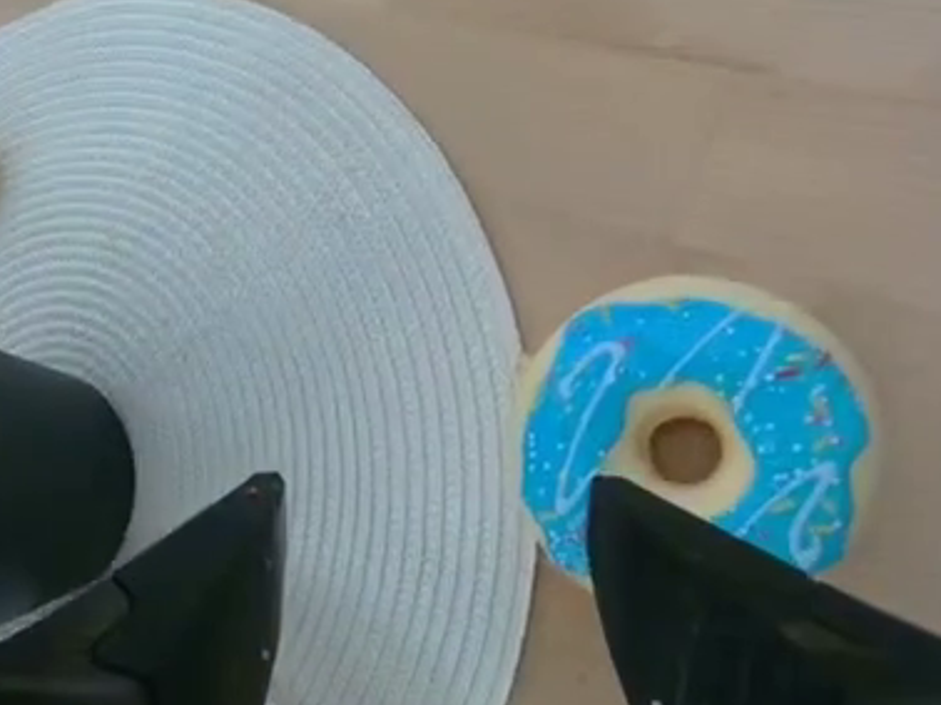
Counting everything to the gripper's left as seen by the camera, is the blue sprinkled donut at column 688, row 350 one of the things counted?

no

Moving the blue sprinkled donut away from the photo's centre by pulling: which side is the puller on, left or right?

right

